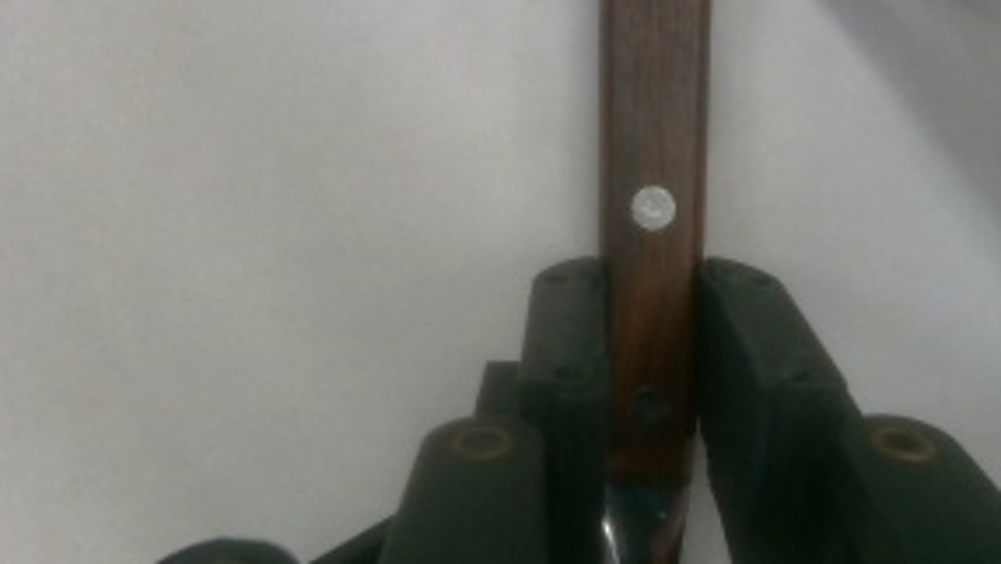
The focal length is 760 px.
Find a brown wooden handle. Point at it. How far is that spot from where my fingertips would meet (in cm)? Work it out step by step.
Where the fingertips would meet: pixel (643, 329), depth ≈ 11.2 cm
Brown wooden handle: pixel (663, 50), depth ≈ 8.6 cm
Ahead = object depth - fingertip depth = 8.6 - 11.2 = -2.6 cm
Right of the fingertips ≈ 0.0 cm
Down from the fingertips ≈ -3.3 cm
Distance = sqrt(ahead^2 + right^2 + down^2) = sqrt((-2.6)^2 + 0.0^2 + (-3.3)^2) = 4.2 cm
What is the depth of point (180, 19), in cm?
12.0
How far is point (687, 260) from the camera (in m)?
0.089
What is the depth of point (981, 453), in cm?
11.0
